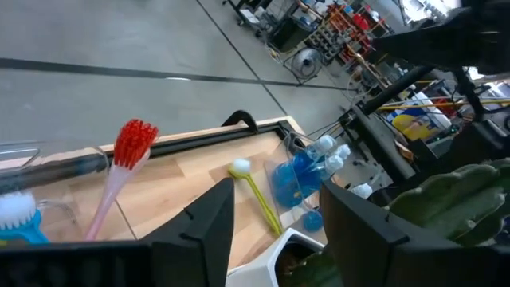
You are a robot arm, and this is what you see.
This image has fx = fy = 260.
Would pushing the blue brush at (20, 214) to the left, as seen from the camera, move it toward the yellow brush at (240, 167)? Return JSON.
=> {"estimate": "no"}
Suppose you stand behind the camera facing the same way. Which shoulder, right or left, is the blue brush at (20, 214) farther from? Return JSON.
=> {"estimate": "right"}
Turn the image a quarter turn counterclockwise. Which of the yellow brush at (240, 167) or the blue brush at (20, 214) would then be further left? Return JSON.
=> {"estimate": "the yellow brush"}
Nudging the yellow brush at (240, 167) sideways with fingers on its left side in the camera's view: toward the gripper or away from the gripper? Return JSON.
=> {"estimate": "toward the gripper"}
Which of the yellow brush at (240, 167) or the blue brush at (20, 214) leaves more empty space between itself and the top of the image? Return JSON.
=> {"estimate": "the blue brush"}
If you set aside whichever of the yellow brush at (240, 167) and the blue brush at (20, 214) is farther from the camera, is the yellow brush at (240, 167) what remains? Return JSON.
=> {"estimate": "no"}
